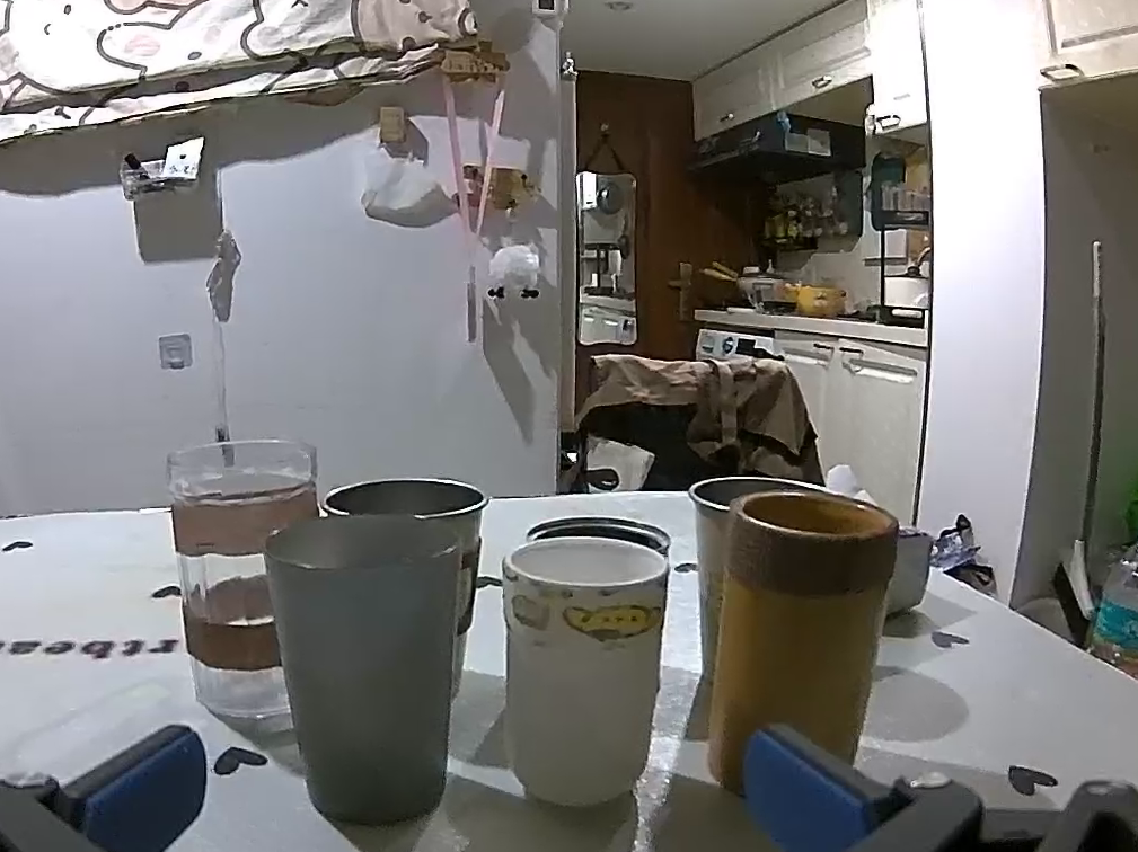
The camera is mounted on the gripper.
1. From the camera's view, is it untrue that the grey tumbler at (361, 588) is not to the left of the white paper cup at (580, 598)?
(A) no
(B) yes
(B) yes
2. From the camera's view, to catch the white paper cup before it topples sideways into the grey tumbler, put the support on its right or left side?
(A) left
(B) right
(A) left
